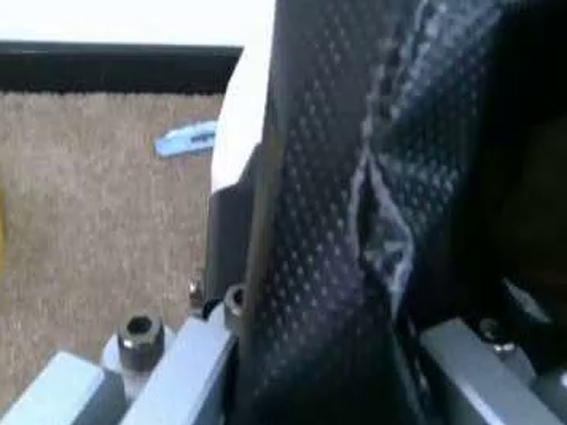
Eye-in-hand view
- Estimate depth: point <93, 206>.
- 0.501 m
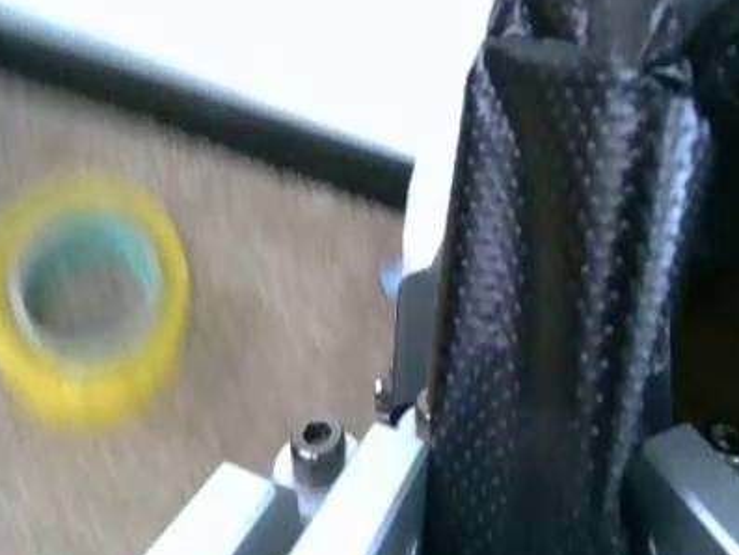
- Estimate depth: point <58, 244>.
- 0.435 m
